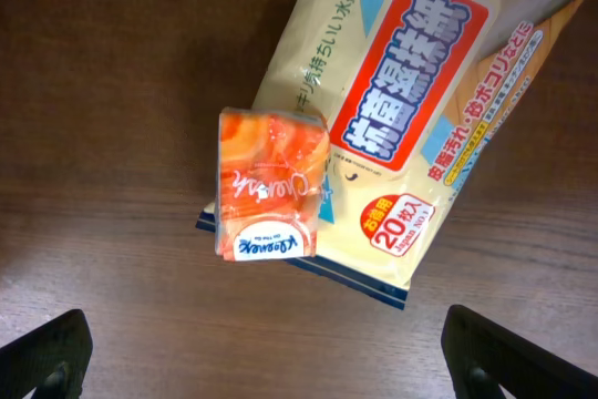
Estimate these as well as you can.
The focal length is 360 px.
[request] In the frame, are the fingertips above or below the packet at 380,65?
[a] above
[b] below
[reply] [b] below
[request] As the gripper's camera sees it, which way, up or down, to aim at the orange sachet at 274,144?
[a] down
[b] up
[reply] [b] up
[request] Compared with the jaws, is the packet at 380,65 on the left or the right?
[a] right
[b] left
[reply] [a] right
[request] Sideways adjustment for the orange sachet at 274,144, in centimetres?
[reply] 0.3 centimeters right.
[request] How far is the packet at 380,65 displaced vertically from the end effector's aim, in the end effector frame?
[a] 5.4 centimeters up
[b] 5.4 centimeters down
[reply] [a] 5.4 centimeters up
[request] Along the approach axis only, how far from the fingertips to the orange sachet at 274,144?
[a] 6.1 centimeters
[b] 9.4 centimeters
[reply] [b] 9.4 centimeters
